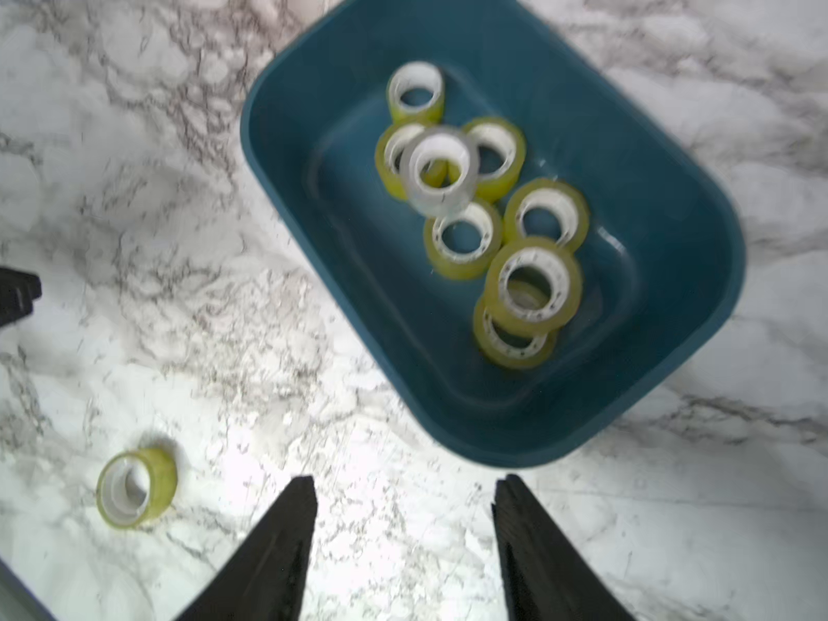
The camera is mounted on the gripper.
**Question:** What side-to-side motion aligns the claw with the tape roll at (138,477)? I need it in inches.
**Answer:** For the fingers to line up with the tape roll at (138,477), the hand should shift 7.2 inches to the left.

**Question:** Forward gap along the gripper's pointing direction between gripper tips and the tape roll at (138,477)? I need it in inches.
**Answer:** The forward distance from the fingertips along the gripper's axis to the tape roll at (138,477) is 3.9 inches.

